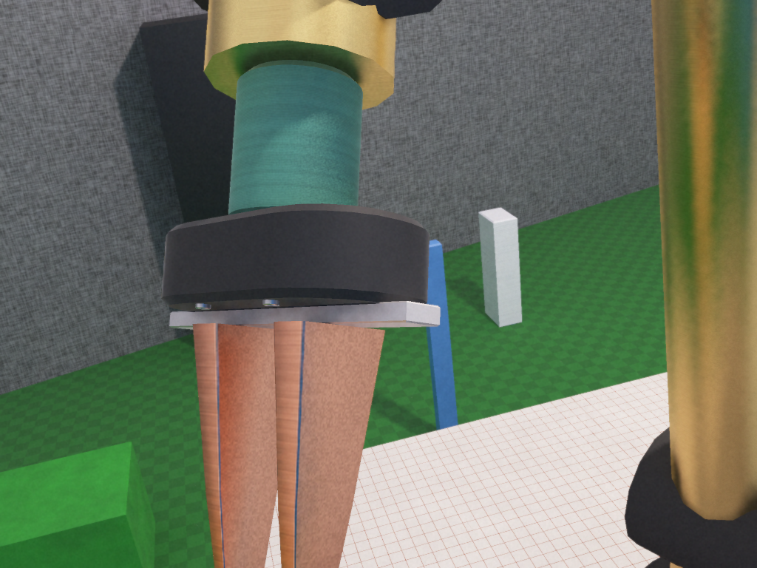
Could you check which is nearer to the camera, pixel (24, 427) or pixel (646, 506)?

Pixel (646, 506).

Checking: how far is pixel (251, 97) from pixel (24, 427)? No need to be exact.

2381 mm.

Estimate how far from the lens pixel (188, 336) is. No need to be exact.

2783 mm.

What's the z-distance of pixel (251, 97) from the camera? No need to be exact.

244 mm.

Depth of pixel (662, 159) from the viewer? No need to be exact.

361 mm.

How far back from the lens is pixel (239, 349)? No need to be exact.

253 mm.

